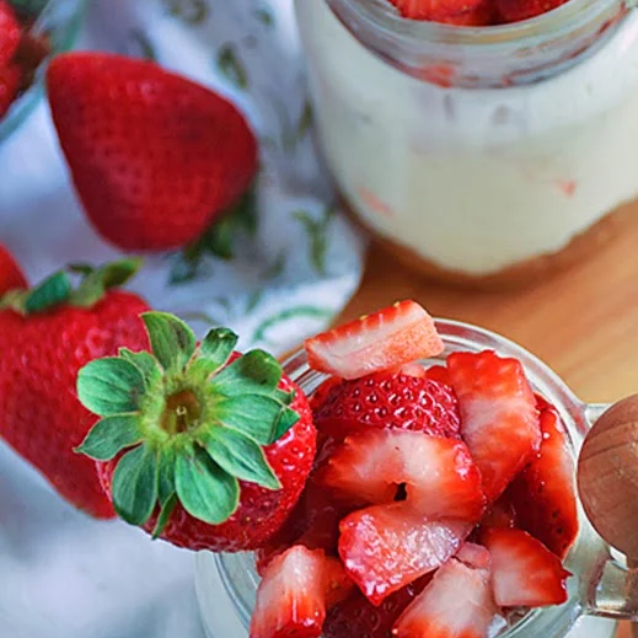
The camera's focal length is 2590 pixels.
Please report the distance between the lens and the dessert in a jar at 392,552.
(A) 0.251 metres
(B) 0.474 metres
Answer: (B) 0.474 metres
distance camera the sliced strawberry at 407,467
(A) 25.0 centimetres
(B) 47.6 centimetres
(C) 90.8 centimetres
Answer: (B) 47.6 centimetres
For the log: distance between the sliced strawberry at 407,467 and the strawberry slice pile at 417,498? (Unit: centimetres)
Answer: 0.6 centimetres
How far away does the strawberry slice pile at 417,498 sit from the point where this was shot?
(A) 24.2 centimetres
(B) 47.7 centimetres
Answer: (B) 47.7 centimetres
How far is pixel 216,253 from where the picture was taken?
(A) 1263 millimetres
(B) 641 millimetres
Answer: (B) 641 millimetres
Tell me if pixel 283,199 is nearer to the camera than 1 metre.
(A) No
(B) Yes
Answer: (B) Yes
